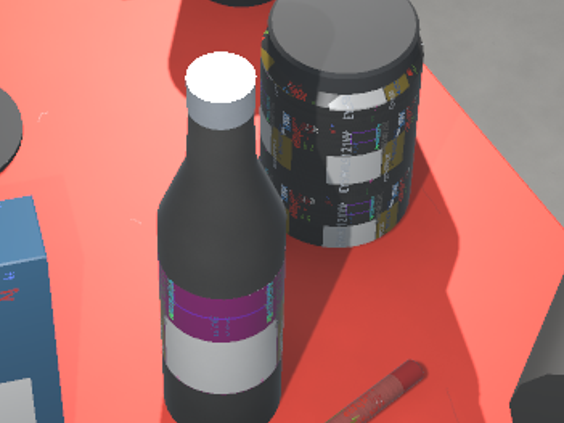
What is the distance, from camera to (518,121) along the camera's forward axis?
6.920 ft

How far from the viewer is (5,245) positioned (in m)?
0.891

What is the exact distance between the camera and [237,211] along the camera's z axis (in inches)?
36.47

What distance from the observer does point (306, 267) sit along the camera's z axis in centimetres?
111.8

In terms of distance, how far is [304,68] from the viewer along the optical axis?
40.48 inches

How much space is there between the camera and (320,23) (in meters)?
1.047

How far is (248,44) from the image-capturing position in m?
1.226

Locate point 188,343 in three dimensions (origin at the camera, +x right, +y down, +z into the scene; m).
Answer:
(-0.044, 0.063, 0.990)

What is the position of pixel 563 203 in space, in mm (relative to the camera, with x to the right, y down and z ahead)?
(272, -8, 2040)

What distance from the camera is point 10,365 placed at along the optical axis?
0.939 metres

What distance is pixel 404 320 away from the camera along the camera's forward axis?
43.16 inches
